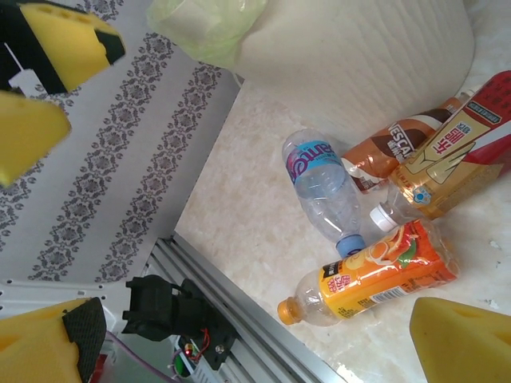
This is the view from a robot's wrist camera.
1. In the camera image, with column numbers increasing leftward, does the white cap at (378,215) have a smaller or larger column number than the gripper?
Smaller
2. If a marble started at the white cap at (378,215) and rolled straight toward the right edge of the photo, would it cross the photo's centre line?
No
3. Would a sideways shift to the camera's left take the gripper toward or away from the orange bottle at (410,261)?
Away from
